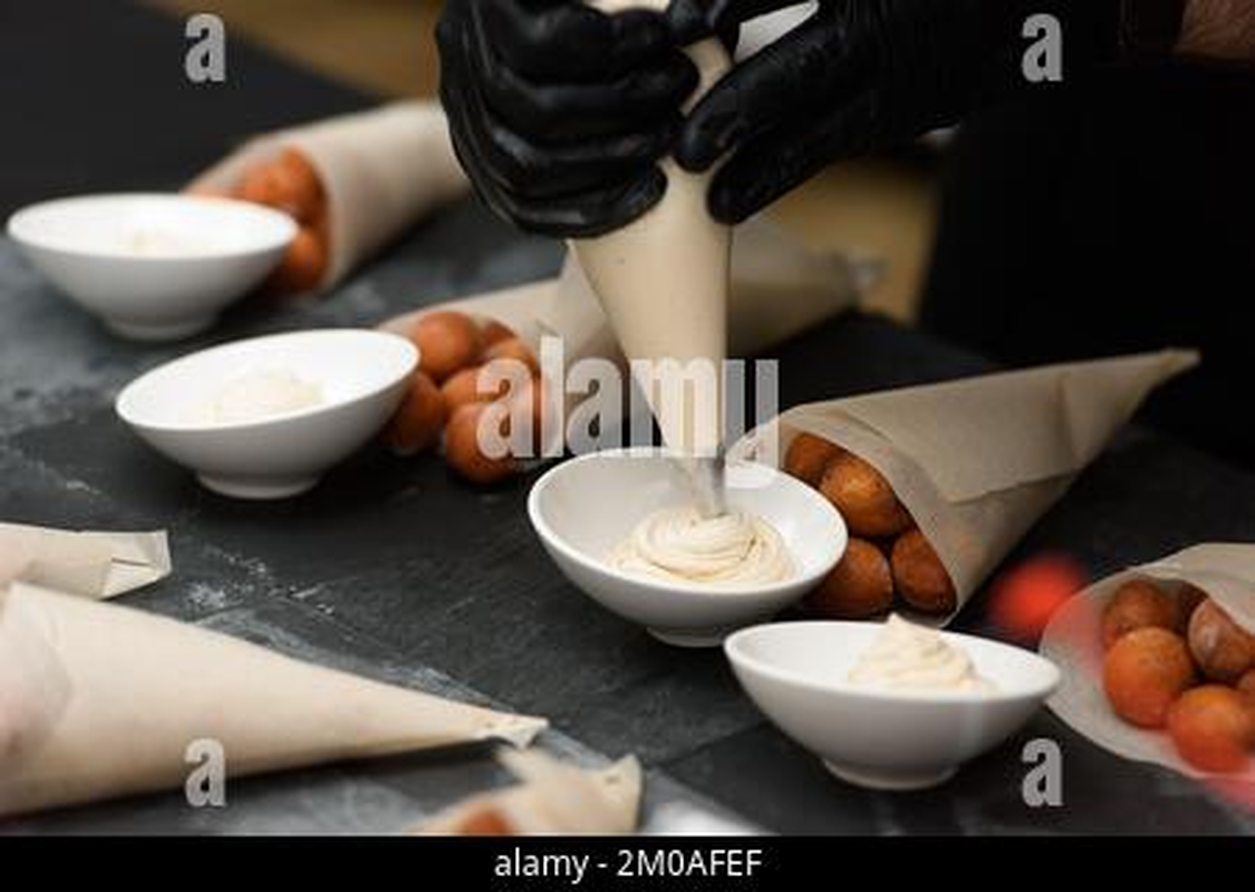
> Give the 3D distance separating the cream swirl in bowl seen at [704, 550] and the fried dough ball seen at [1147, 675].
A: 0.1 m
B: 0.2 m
B: 0.2 m
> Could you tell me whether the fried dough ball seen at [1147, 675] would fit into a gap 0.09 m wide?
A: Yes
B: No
A: Yes
